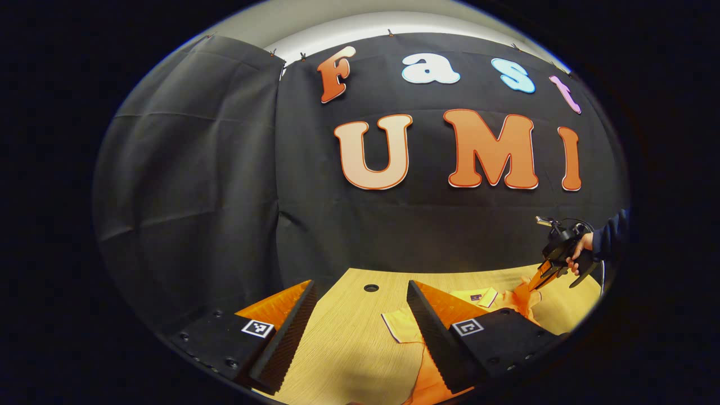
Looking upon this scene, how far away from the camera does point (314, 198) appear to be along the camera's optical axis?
784mm

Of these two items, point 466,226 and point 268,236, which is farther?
point 268,236

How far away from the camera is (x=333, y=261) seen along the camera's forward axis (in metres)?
0.801

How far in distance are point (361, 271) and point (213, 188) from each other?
2.373ft

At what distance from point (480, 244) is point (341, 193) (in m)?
0.629

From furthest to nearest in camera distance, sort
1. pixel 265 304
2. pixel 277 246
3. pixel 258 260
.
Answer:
pixel 277 246
pixel 258 260
pixel 265 304

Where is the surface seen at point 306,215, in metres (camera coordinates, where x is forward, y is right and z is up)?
(0.786, -0.236, -0.050)

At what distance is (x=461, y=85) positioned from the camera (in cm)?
46.9

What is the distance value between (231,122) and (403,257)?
38.78 inches

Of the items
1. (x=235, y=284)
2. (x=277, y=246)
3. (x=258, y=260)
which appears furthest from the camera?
(x=277, y=246)

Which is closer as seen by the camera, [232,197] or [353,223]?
[232,197]

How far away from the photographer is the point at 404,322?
388mm

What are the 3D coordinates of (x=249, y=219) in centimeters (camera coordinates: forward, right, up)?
(63.1, -44.1, -6.2)

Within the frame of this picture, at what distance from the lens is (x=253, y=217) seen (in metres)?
0.649

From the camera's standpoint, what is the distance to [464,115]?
0.494 m

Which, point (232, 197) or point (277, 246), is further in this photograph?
point (277, 246)

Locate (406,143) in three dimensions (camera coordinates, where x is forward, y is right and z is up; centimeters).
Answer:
(61.3, 17.6, 26.2)

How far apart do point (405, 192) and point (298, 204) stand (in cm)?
46.8

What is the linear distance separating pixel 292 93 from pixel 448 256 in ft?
3.813

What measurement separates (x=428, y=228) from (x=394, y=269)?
26.1 centimetres

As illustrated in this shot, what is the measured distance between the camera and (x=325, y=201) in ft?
2.583

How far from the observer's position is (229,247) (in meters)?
0.534

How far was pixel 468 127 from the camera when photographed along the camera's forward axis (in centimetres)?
49.9
